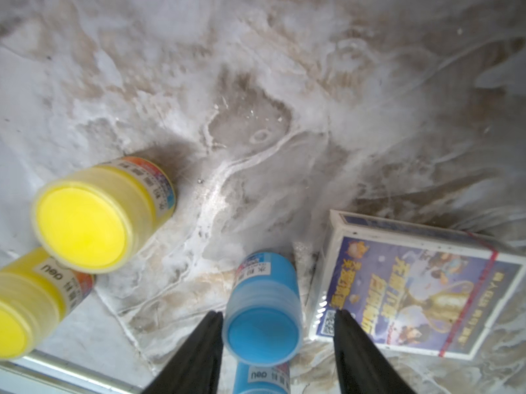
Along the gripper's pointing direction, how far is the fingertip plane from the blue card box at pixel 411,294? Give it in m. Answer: 0.010
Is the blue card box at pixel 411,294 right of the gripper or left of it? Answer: right
